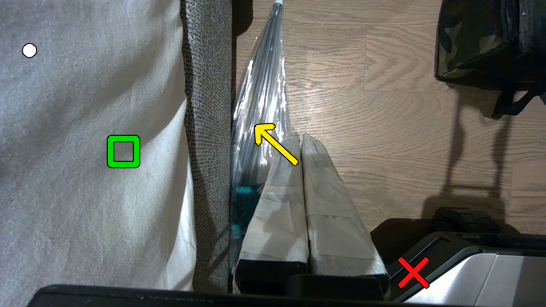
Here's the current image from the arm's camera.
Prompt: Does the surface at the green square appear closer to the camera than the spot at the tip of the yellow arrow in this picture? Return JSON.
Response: {"result": true}

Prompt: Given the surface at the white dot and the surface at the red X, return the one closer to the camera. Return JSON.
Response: {"result": "surface at the white dot"}

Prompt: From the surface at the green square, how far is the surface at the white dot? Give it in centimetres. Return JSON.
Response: {"result_cm": 6.8}

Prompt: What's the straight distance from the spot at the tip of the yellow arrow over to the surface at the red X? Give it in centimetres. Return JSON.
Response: {"result_cm": 34.2}

